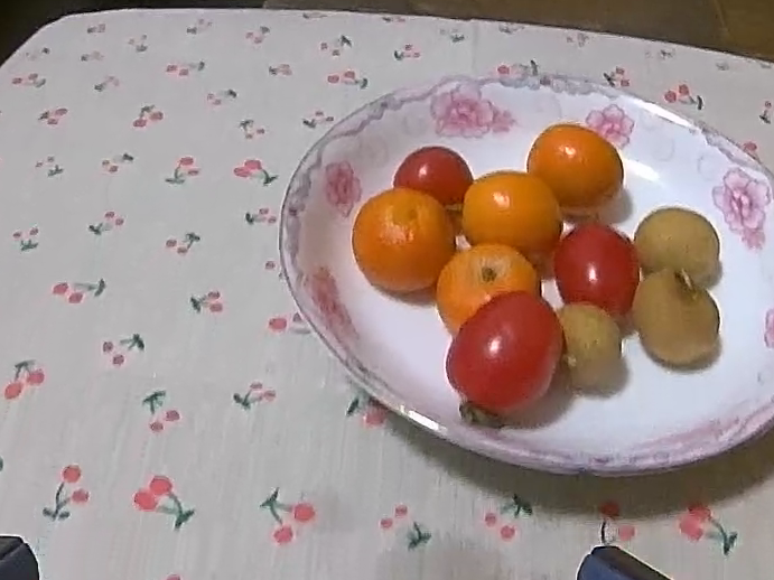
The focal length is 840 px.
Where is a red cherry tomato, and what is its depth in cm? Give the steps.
Location: (430, 168)
Endpoints: (404, 160), (469, 186)
Apparent size = √((469 − 404)² + (186 − 160)²) = 70 px
Physical size ≈ 2.4 cm
Distance from the camera = focal length × physical size / apparent size = 840 × 2.4 / 70 = 28.8 cm
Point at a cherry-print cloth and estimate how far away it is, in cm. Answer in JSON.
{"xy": [57, 345], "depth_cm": 28.0}
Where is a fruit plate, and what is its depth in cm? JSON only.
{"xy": [667, 415], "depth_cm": 24.3}
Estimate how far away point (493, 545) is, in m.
0.229
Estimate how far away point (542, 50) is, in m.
0.377
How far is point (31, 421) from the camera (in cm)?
26.1
